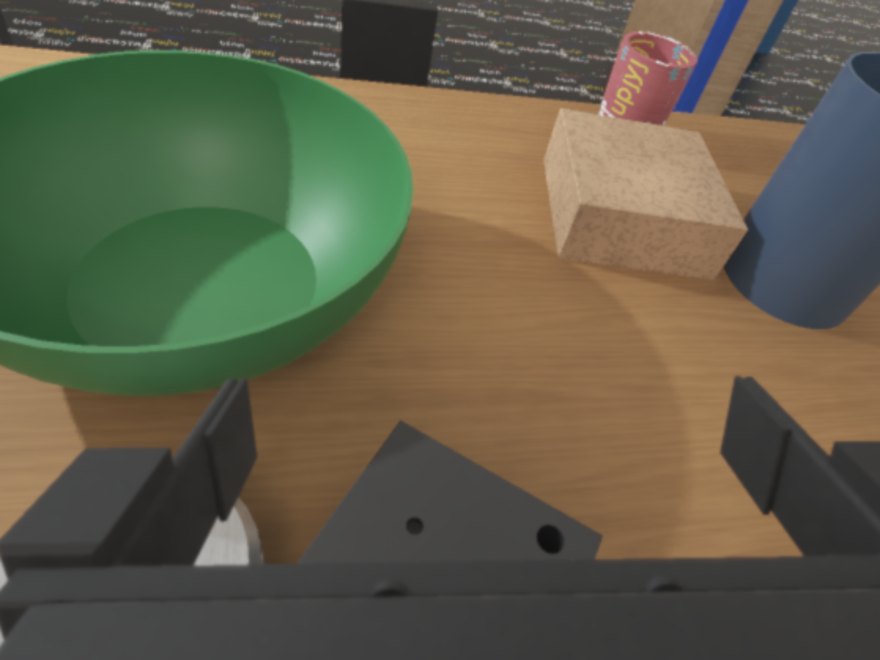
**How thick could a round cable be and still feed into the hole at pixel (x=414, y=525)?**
6 mm

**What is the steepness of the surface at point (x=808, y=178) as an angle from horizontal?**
90°

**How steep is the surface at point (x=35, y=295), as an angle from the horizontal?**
40°

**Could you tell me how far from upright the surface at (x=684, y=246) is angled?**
0°

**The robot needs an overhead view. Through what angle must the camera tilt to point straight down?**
41°

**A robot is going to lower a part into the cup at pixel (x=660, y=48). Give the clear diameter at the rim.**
52 mm

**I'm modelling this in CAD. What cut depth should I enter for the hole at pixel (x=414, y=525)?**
4 mm

